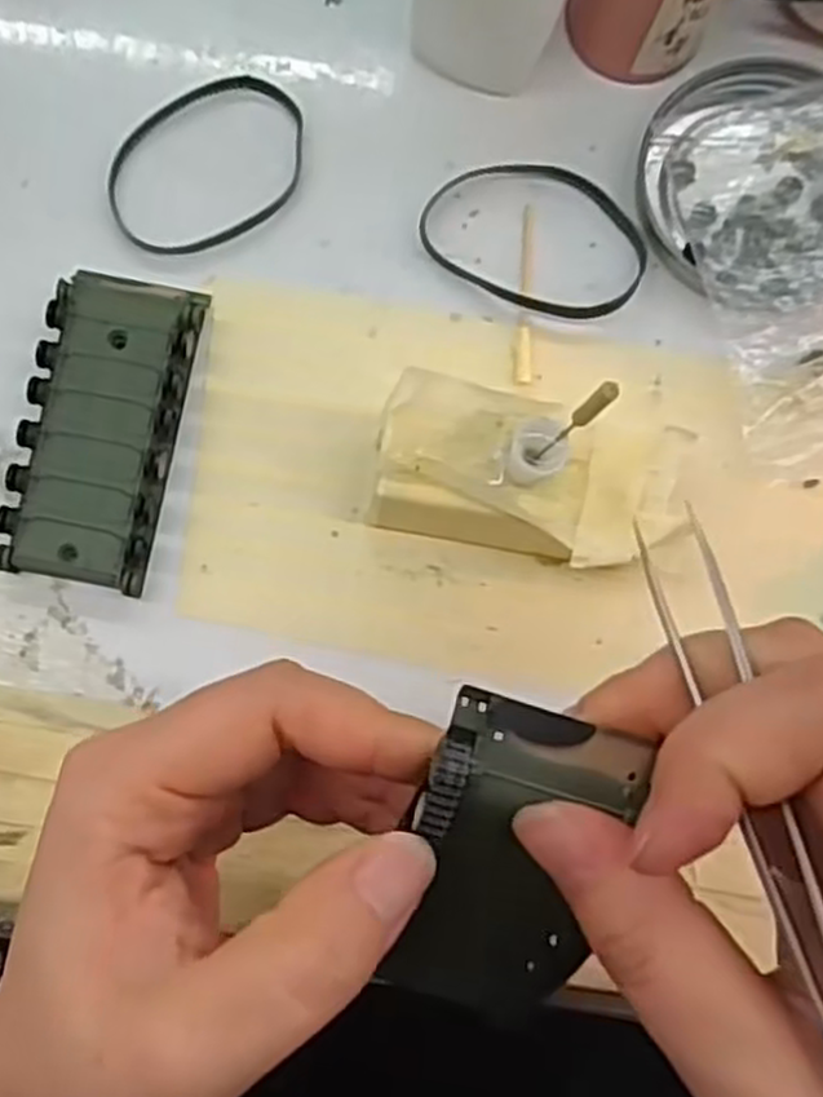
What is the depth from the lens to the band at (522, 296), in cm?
30.1
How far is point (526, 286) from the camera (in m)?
0.296
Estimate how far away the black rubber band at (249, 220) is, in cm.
30.4
